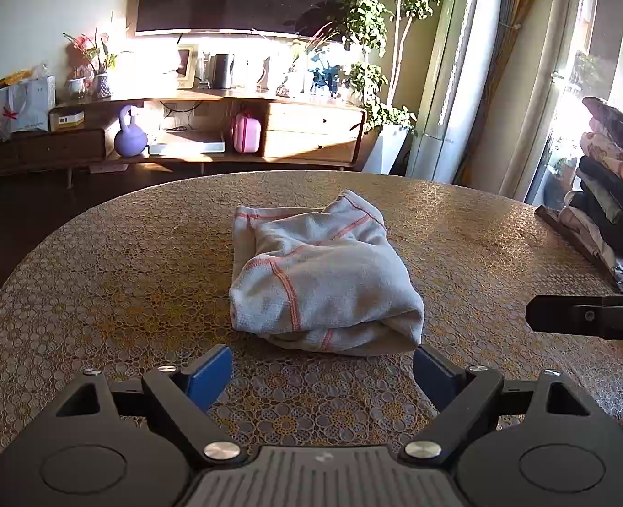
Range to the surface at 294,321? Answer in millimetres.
299

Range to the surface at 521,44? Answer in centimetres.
147.9

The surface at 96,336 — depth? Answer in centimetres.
29.1

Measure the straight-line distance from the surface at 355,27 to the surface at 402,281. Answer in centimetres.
175.6

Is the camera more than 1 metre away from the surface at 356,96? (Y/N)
Y

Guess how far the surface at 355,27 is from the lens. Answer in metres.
1.550

